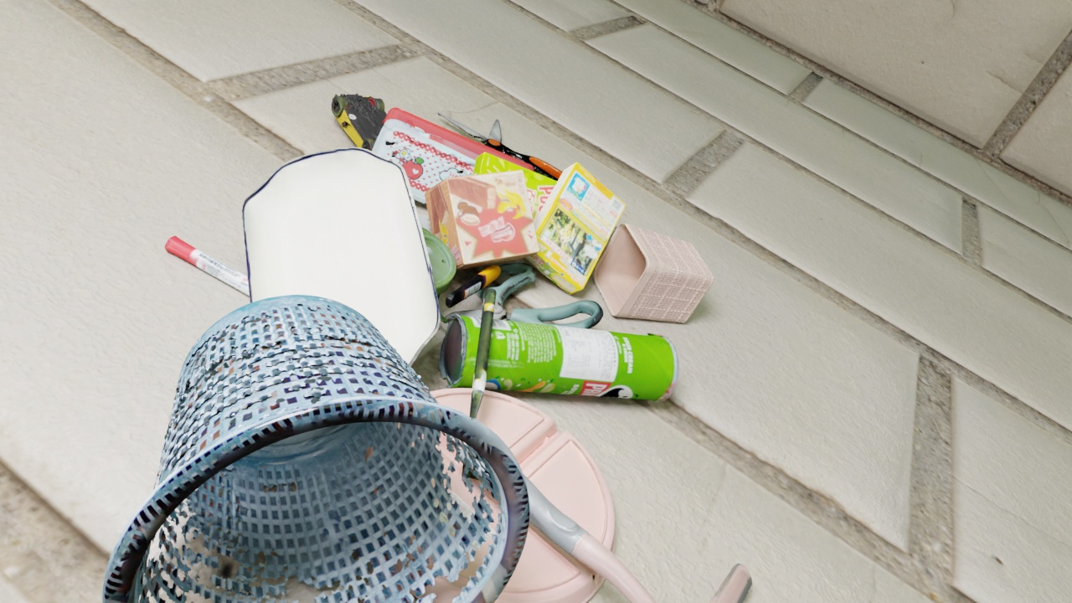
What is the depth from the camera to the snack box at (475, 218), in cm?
85.1
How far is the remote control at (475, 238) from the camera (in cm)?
91.3
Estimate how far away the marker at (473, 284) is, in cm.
80.6
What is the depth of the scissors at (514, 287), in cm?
83.0
